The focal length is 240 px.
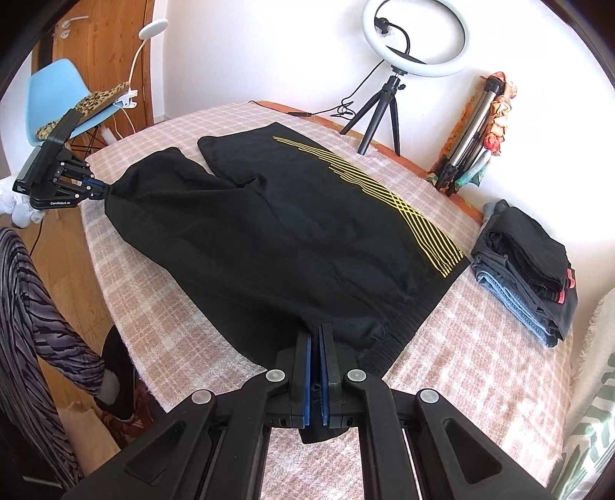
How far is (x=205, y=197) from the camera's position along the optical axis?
0.26 metres

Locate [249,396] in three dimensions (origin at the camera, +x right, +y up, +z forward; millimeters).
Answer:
(-19, -41, 64)

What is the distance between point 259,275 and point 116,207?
0.23 m

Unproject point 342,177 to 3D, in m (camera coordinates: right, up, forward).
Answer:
(0.056, 0.152, 0.381)

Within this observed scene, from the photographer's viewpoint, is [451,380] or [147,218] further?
[147,218]

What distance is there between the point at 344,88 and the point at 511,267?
1.948 feet

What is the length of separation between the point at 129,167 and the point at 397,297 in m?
0.45

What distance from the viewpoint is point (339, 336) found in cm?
19.9

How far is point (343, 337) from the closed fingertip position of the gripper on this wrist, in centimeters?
8.0

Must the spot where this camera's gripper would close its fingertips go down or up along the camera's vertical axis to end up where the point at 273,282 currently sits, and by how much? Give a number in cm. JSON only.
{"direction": "up", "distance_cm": 2.2}

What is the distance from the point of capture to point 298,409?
6.4 centimetres

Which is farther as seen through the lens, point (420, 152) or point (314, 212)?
point (420, 152)

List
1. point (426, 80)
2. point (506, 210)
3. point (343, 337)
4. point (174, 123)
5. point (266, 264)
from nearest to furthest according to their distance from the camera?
point (343, 337), point (266, 264), point (506, 210), point (426, 80), point (174, 123)

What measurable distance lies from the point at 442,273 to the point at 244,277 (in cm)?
24.4

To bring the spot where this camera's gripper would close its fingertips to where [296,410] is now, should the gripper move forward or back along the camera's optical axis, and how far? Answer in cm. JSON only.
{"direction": "back", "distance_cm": 6.6}

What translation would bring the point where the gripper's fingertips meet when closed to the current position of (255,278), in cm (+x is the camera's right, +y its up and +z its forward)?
(-5.2, 2.5, 9.1)

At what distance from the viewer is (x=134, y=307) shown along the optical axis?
18.8 cm

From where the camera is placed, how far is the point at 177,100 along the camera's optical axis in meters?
1.07

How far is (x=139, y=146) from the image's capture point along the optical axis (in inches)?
15.11

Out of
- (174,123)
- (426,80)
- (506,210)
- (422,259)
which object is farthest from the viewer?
(174,123)

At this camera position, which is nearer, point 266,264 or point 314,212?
point 266,264

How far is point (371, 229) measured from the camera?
302mm

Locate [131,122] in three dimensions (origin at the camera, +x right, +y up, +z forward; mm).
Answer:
(-1242, 1001, 1053)

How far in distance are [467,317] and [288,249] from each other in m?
0.25

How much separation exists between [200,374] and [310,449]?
110 millimetres

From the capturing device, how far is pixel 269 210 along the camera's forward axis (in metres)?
0.27

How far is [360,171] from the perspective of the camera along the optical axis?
0.40m
